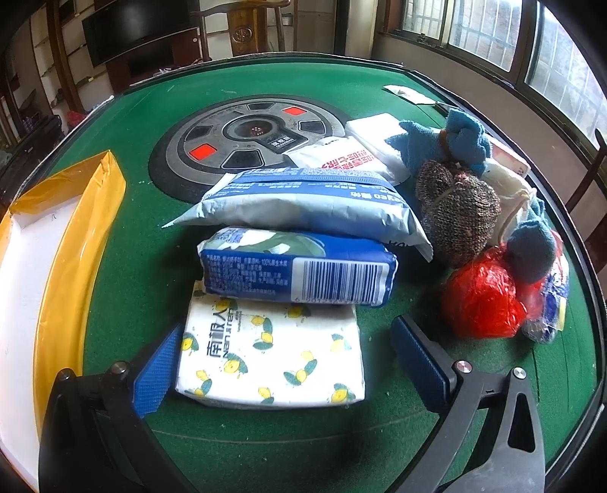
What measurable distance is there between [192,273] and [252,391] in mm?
82

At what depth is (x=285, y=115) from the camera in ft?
0.783

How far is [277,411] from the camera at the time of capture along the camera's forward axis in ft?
0.296

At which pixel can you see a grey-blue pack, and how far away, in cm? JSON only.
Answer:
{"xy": [304, 203], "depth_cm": 9.6}

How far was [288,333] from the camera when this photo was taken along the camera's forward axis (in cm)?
8.7

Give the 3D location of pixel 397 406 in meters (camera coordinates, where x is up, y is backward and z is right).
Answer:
(-0.078, -0.089, 0.053)

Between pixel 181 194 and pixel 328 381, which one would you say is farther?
pixel 181 194

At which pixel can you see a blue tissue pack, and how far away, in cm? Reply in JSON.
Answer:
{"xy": [300, 267], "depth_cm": 8.3}

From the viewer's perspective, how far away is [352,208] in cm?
9.3

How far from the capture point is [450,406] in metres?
0.047

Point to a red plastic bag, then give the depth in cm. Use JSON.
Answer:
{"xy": [482, 300], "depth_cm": 8.0}

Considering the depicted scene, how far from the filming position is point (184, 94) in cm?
32.2

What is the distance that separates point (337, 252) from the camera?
85mm

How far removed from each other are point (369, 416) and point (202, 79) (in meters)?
0.571

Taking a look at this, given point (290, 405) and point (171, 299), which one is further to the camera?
point (171, 299)

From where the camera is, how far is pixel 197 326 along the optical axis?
0.087m

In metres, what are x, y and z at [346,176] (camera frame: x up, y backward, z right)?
(0.040, -0.121, 0.030)

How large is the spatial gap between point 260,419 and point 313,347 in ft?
0.157

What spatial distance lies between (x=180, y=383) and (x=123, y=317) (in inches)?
2.86

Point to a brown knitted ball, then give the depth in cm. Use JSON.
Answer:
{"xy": [457, 211], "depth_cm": 10.2}

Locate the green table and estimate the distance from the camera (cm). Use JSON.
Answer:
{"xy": [152, 266], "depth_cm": 13.2}

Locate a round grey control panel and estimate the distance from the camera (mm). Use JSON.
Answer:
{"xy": [247, 138], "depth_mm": 209}

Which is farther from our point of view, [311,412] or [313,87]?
[313,87]
